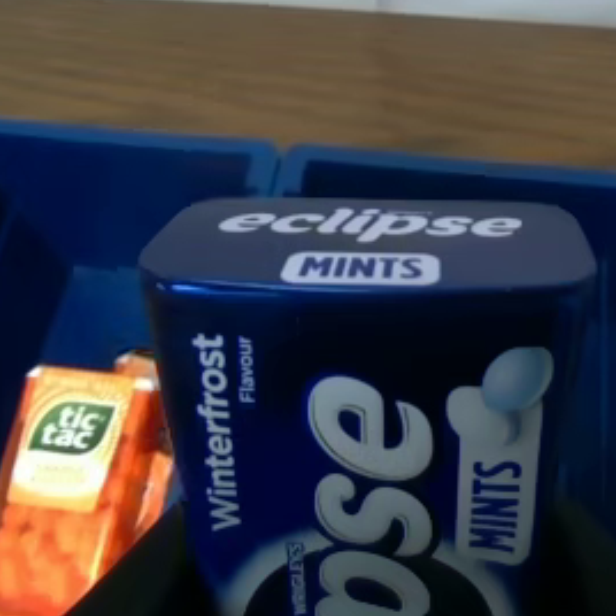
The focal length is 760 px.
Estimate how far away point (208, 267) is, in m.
0.063
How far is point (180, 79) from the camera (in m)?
0.322
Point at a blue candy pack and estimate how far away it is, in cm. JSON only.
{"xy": [368, 320], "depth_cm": 5.9}
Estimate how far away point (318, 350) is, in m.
0.061
